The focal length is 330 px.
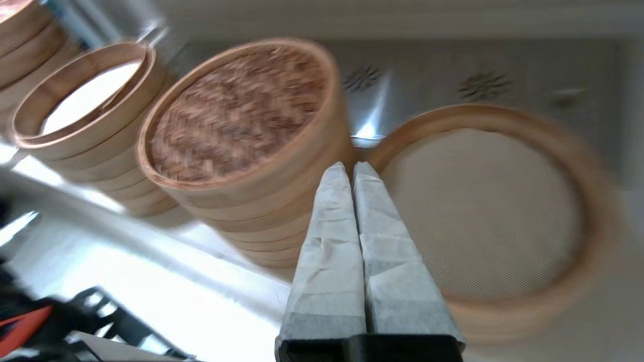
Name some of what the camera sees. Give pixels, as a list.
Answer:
- low ring [493, 216]
- woven lid [236, 113]

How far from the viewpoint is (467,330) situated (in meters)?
0.304

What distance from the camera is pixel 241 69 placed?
1.395 ft

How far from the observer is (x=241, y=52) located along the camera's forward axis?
43.9 centimetres
